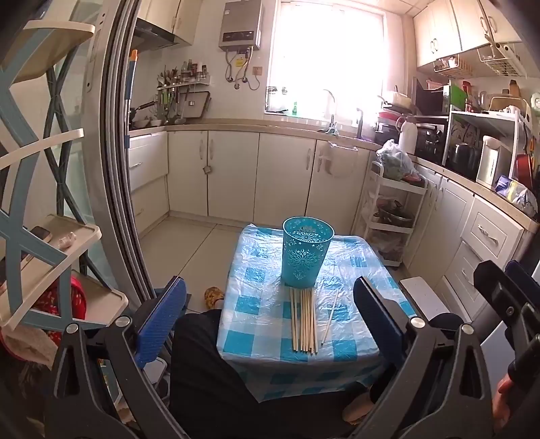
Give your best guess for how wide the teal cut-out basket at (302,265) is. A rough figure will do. Approx. 11 centimetres.
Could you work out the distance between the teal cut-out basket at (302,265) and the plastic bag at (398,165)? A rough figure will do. Approx. 91 centimetres.
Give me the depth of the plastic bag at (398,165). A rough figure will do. Approx. 97 centimetres.
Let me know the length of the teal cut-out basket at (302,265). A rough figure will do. Approx. 19 centimetres.
